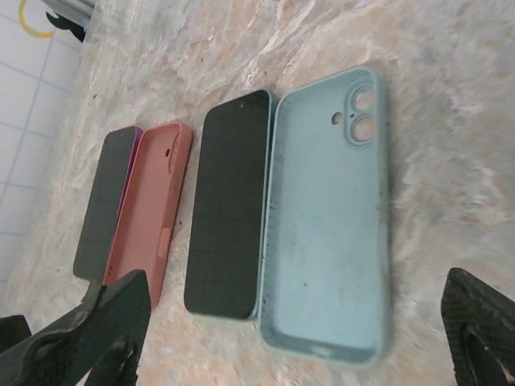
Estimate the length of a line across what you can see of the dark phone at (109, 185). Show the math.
True size ~ 14.6 cm
Opposite edges: (85, 279), (124, 128)
Apparent size = sqrt((124 - 85)**2 + (279 - 128)**2) = 156 px
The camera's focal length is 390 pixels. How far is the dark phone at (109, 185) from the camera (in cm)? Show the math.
Depth = focal length * true size / apparent size = 390 * 14.6 / 156 = 36.5 cm
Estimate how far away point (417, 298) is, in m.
0.168
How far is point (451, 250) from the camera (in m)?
0.165
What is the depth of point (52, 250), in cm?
43.7
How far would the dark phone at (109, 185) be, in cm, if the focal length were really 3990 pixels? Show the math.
Depth = focal length * true size / apparent size = 3990 * 14.6 / 156 = 373.4 cm
